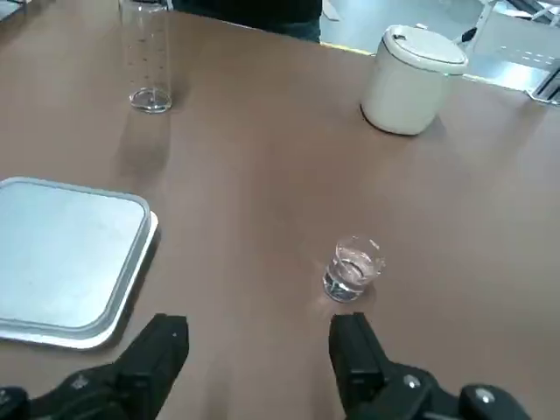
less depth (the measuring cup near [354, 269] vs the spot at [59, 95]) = measuring cup near [354, 269]
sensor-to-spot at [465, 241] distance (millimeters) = 455
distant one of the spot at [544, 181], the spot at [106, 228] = spot at [544, 181]
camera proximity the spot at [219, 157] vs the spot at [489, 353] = spot at [489, 353]
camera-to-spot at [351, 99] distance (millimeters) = 646
